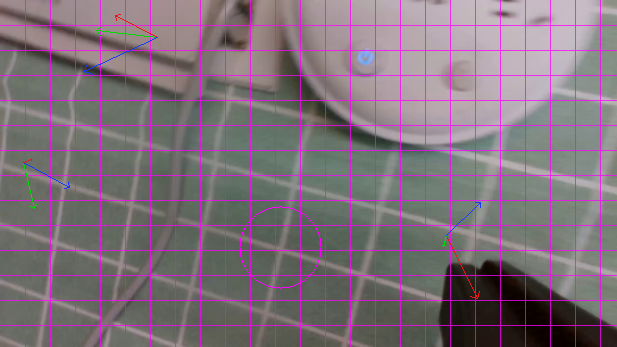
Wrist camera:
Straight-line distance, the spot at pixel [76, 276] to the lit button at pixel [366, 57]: 0.220 m.
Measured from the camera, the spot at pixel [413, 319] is 0.232 m away.
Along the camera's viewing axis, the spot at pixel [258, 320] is 0.250 m out.
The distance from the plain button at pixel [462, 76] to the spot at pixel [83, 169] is 0.220 m.
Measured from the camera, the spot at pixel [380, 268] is 0.233 m away.
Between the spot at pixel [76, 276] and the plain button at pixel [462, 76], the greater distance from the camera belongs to the spot at pixel [76, 276].
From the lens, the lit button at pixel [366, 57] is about 0.194 m away.
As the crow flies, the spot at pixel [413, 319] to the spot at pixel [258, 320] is 0.087 m.
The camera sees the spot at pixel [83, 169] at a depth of 0.264 m.
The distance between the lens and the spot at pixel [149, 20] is 0.207 m.
